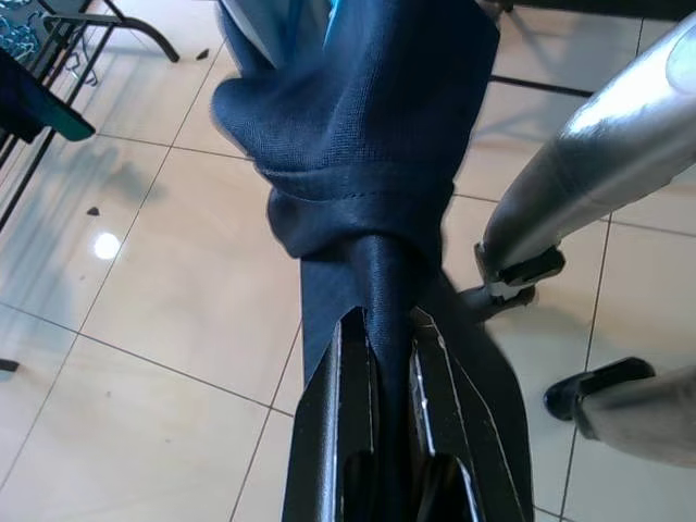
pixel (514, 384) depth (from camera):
13.3 cm
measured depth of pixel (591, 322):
76.0 cm
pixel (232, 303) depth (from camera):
92.3 cm
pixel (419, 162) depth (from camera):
10.2 cm
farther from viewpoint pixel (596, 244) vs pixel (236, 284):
Pixel (236, 284)
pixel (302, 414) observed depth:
7.5 cm
